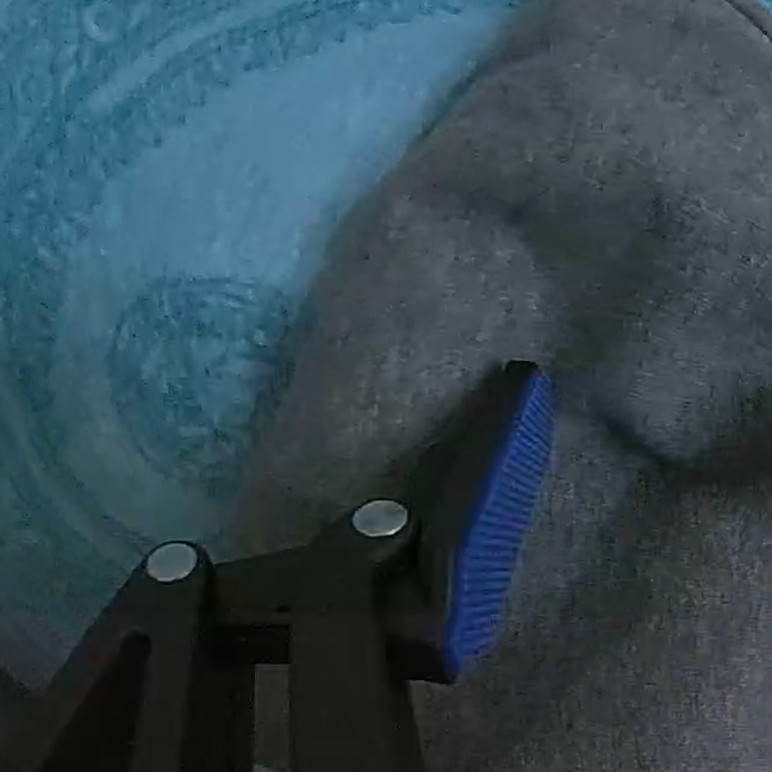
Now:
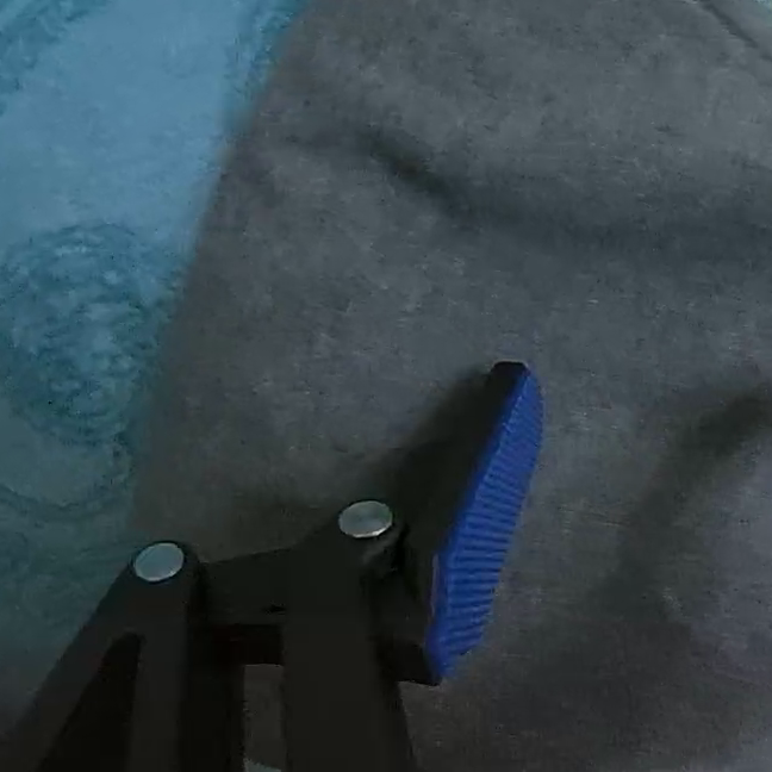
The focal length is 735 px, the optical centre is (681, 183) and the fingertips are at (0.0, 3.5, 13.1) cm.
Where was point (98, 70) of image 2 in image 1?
[270, 127]
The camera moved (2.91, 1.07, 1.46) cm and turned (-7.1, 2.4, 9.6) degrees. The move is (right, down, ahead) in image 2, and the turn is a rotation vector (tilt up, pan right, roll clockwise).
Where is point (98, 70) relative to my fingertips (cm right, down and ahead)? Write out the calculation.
Match in image 1: (270, 127)
Lens distortion: too large to triangulate
Estimated depth ≈ 12.0 cm
Right of the camera ≈ -12.6 cm
Down from the camera ≈ -2.4 cm
From the fingertips = (right, down, depth) - fingertips = (-12.6, -2.4, 12.0) - (0.0, 3.5, 13.1) = (-12.6, -5.9, -1.1) cm
Between the fingers? no
